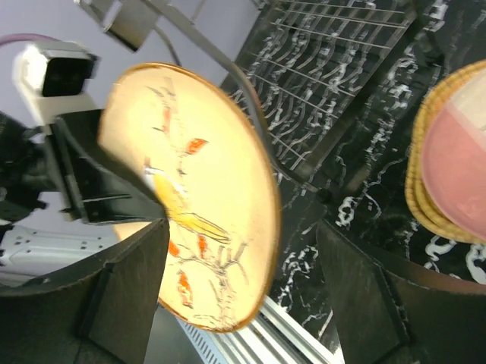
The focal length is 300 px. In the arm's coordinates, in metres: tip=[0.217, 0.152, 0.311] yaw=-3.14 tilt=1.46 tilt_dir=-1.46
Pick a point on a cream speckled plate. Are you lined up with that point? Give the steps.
Cream speckled plate: at (176, 129)
Spot straight below the gripper: (267, 234)
Offset right in the image: about -0.048 m
Offset up in the image: about 0.080 m
Image right, in the arm's axes = (cos(yaw), sin(yaw)) = (cos(-3.14), sin(-3.14)) = (-1.000, -0.002)
Image up, in the arm's axes = (-sin(yaw), cos(yaw)) = (0.002, -1.000)
Move = offset right * image right + offset up * image up = -0.048 * (-1.000, -0.002) + 0.080 * (0.002, -1.000) = (0.048, -0.080) m
New position = tip + move = (0.217, 0.152) + (0.048, -0.080) = (0.265, 0.072) m
Distance to move = sqrt(0.048^2 + (-0.080)^2) = 0.093 m
Lined up (within 0.02 m)? 0.093 >= 0.02, so no
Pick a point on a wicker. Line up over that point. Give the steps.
Wicker: at (424, 210)
Spot straight below the gripper: (267, 234)
Offset right in the image: about 0.042 m
Offset up in the image: about 0.079 m
Image right, in the arm's axes = (cos(yaw), sin(yaw)) = (cos(-3.14), sin(-3.14)) = (-1.000, -0.002)
Image up, in the arm's axes = (-sin(yaw), cos(yaw)) = (0.002, -1.000)
Move = offset right * image right + offset up * image up = 0.042 * (-1.000, -0.002) + 0.079 * (0.002, -1.000) = (-0.042, -0.079) m
New position = tip + move = (0.217, 0.152) + (-0.042, -0.079) = (0.175, 0.073) m
Distance to move = sqrt((-0.042)^2 + (-0.079)^2) = 0.089 m
Already lined up (within 0.02 m)? 0.089 >= 0.02, so no
